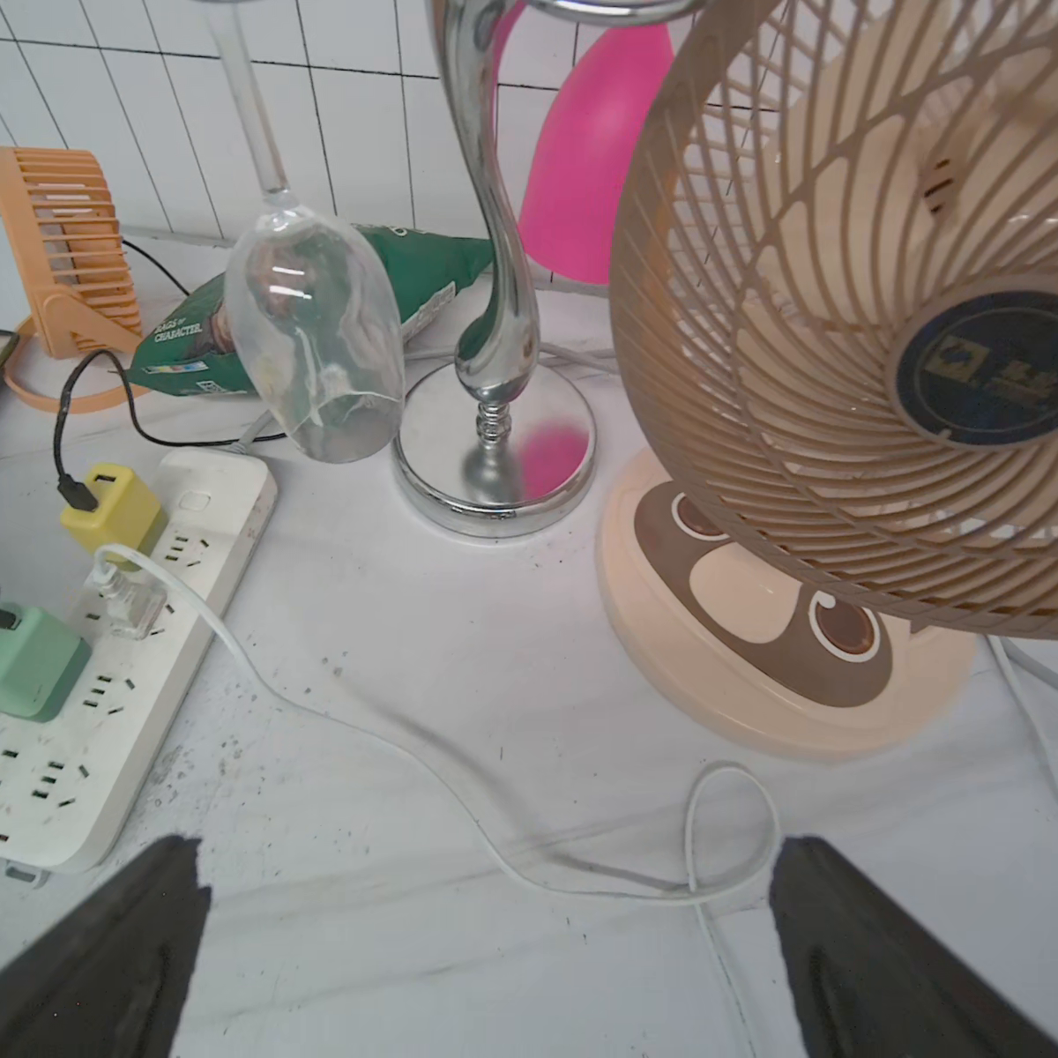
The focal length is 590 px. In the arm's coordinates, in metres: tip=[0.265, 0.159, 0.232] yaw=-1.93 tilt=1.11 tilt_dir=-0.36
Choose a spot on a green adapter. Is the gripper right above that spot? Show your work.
Green adapter: pixel (22, 662)
Where the gripper would land: (499, 960)
Gap right in the image ≈ -0.222 m
Gap up in the image ≈ 0.101 m
Image right, in the arm's axes = (cos(yaw), sin(yaw)) = (cos(-1.93), sin(-1.93)) = (-0.352, -0.936)
Image up, in the arm's axes = (-sin(yaw), cos(yaw)) = (0.936, -0.352)
Move = gap right × image right + gap up × image up = -0.222 × (-0.352, -0.936) + 0.101 × (0.936, -0.352) = (0.173, 0.172) m
New position = tip + move = (0.265, 0.159) + (0.173, 0.172) = (0.438, 0.331) m
Length of the move = √(0.173² + 0.172²) = 0.244 m
Lined up (within 0.02 m)? 0.244 ≥ 0.02, so no
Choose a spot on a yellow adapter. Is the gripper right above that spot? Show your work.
Yellow adapter: pixel (112, 508)
Where the gripper would land: (499, 960)
Gap right in the image ≈ -0.209 m
Gap up in the image ≈ 0.182 m
Image right, in the arm's axes = (cos(yaw), sin(yaw)) = (cos(-1.93), sin(-1.93)) = (-0.352, -0.936)
Image up, in the arm's axes = (-sin(yaw), cos(yaw)) = (0.936, -0.352)
Move = gap right × image right + gap up × image up = -0.209 × (-0.352, -0.936) + 0.182 × (0.936, -0.352) = (0.244, 0.132) m
New position = tip + move = (0.265, 0.159) + (0.244, 0.132) = (0.509, 0.291) m
Length of the move = √(0.244² + 0.132²) = 0.277 m
Lined up (within 0.02 m)? 0.277 ≥ 0.02, so no
